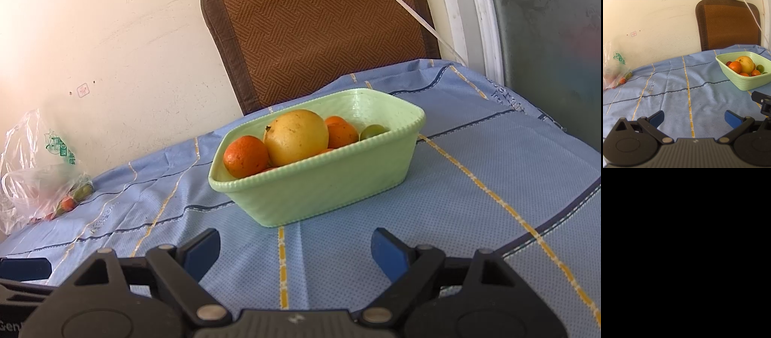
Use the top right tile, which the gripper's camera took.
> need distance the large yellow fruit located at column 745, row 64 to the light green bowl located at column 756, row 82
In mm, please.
65 mm or so.
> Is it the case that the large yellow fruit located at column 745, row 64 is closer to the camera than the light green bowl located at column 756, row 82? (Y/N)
N.
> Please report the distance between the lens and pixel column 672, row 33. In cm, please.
Maybe 41.7 cm.
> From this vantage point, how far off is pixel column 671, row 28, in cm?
It's 40.4 cm away.
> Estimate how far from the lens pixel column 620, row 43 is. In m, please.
I'd estimate 0.401 m.
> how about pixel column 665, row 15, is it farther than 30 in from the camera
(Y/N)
N.
